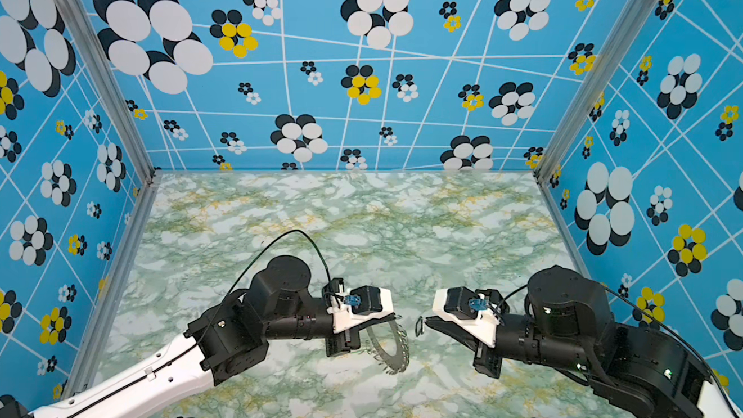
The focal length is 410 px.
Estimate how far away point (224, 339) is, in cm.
50.3
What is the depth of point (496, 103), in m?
1.085
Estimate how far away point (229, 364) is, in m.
0.495
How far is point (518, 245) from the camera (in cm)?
106.2
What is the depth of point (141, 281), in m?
0.998
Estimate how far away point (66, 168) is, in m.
0.892
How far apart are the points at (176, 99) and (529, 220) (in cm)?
98.4
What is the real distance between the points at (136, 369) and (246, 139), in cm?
81.2
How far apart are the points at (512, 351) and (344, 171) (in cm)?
82.0
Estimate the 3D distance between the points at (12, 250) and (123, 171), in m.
0.445
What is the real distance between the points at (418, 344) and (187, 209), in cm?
69.4
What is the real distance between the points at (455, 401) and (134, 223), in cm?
92.8
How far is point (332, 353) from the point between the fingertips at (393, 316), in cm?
10.9
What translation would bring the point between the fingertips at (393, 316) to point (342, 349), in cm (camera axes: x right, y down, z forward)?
-8.1, 2.5, -7.3
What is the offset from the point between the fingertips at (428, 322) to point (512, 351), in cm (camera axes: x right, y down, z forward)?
7.7, 0.9, -10.2
